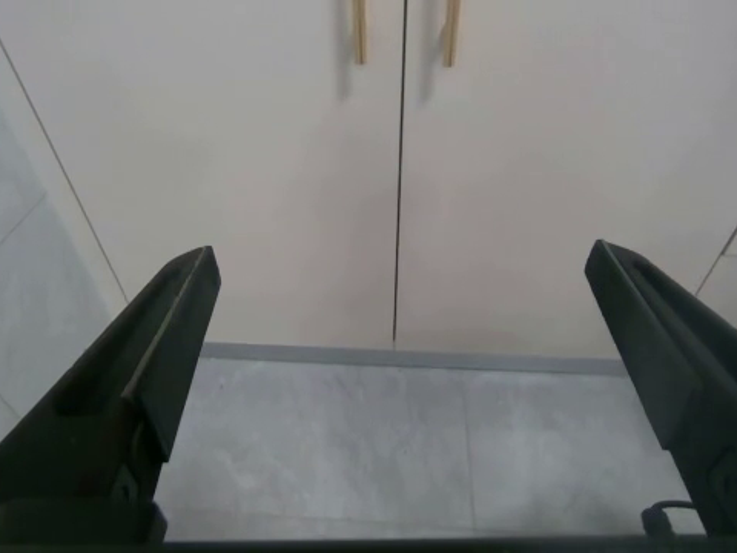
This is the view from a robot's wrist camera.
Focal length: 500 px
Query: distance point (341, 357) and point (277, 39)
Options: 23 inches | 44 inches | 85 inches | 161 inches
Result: 23 inches
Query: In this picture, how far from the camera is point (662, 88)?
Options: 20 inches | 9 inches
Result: 20 inches
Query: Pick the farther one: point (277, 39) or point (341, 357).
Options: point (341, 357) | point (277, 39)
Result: point (341, 357)
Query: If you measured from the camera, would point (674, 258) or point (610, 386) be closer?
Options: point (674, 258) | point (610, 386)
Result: point (674, 258)
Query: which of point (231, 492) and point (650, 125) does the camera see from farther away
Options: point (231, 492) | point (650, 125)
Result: point (231, 492)
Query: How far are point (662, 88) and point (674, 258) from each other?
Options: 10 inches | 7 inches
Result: 10 inches
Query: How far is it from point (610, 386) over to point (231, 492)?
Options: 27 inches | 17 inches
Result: 27 inches
